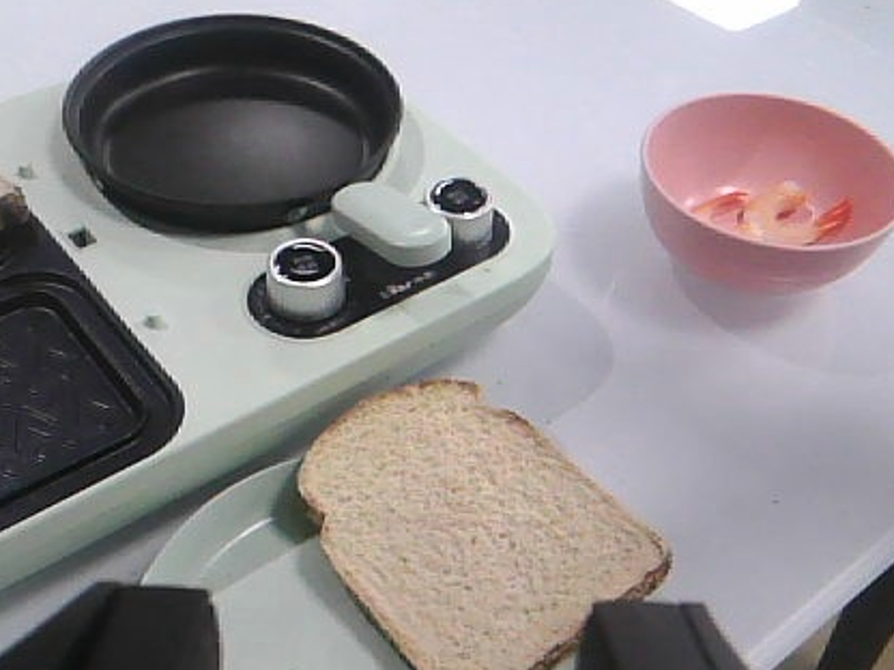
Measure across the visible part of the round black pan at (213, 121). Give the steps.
Real span ≈ 16.1 cm
Edge pixels: (65, 123), (398, 123)
Span in pixels = 398 − 65 = 333 px
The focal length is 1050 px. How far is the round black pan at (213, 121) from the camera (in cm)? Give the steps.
Depth = focal length × real span ÷ span in pixels = 1050 × 16.1 ÷ 333 = 50.8 cm
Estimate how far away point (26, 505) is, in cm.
38.3
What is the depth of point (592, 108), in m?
0.677
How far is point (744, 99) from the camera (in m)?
0.584
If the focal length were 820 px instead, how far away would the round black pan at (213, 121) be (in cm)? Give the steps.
Depth = focal length × real span ÷ span in pixels = 820 × 16.1 ÷ 333 = 39.6 cm
